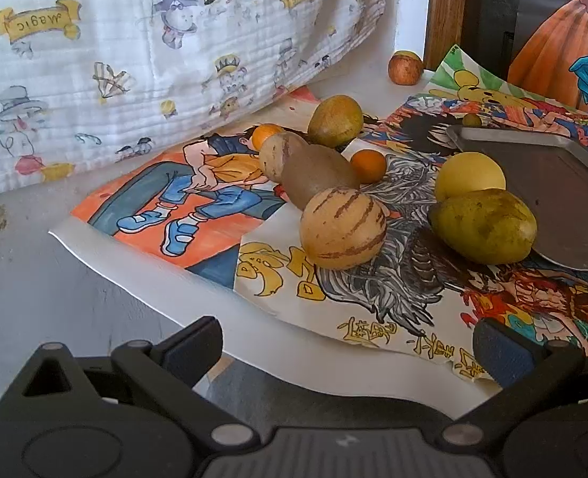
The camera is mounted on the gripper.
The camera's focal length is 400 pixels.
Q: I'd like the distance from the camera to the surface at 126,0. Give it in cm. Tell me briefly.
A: It's roughly 24.7 cm from the lens.
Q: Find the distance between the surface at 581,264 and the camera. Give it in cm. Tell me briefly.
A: 23.7 cm from the camera.
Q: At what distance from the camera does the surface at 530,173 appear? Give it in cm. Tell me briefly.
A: Looks like 37.1 cm.
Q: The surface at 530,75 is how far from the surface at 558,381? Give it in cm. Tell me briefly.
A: They're about 100.9 cm apart.
